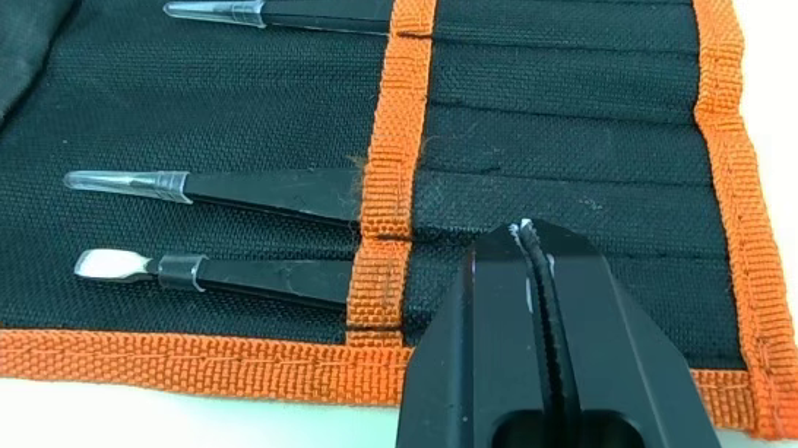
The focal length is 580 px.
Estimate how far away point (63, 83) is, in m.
0.129
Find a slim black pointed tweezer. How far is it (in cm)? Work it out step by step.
Pixel: (319, 196)
Edges: (66, 184), (358, 198)
Apparent size = sqrt((358 - 66)^2 + (198 - 184)^2) = 292 px
Actual size ≈ 6.0 cm
Distance = focal length * actual size / apparent size = 580 * 6.0 / 292 = 11.9 cm
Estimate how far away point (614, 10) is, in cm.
13.6
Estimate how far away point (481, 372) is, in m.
0.061
